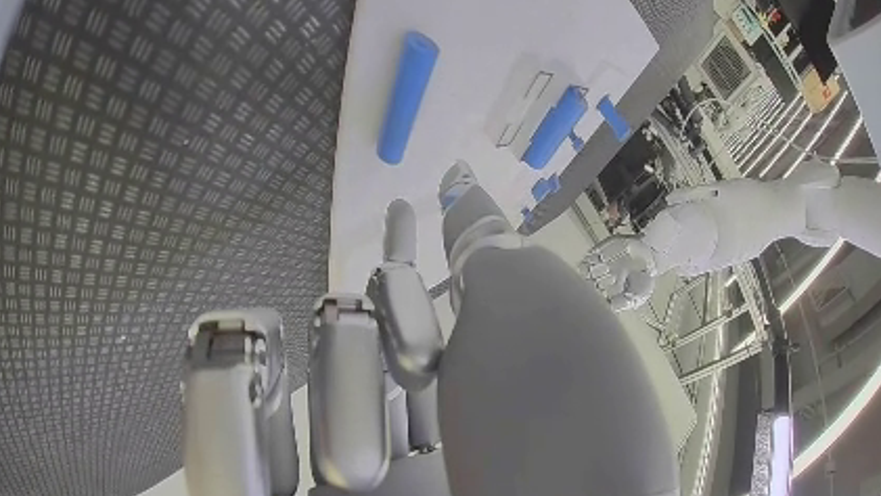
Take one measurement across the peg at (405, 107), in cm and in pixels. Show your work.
Actual size ≈ 5.0 cm
Opposite edges: (391, 165), (423, 35)
Size in the image = sqrt((423 - 391)^2 + (165 - 35)^2) = 134 px
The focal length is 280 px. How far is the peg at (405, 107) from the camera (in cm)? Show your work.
Distance from the camera = focal length * actual size / size in the image = 280 * 5.0 / 134 = 10.4 cm
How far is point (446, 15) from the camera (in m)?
0.100
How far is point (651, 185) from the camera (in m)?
1.430
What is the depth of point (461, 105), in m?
0.155
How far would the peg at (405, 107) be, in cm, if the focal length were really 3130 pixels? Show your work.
Distance from the camera = focal length * actual size / size in the image = 3130 * 5.0 / 134 = 116.8 cm
